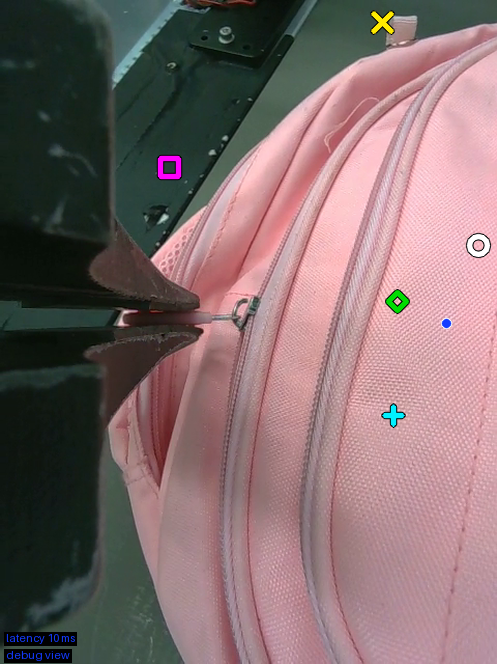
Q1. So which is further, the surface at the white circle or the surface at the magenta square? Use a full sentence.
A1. For the surface at the white circle versus the surface at the magenta square, the deeper object is the surface at the magenta square.

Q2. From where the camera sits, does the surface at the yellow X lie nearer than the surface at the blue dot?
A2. no

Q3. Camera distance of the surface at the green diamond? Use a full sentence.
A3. The surface at the green diamond sits 11.3 cm from the camera.

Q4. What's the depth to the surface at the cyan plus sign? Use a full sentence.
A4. The z-distance from the camera to the surface at the cyan plus sign is 10.4 cm.

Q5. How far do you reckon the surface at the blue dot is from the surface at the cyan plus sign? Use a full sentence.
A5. The segment joining the surface at the blue dot and the surface at the cyan plus sign has a length of 2.8 cm.

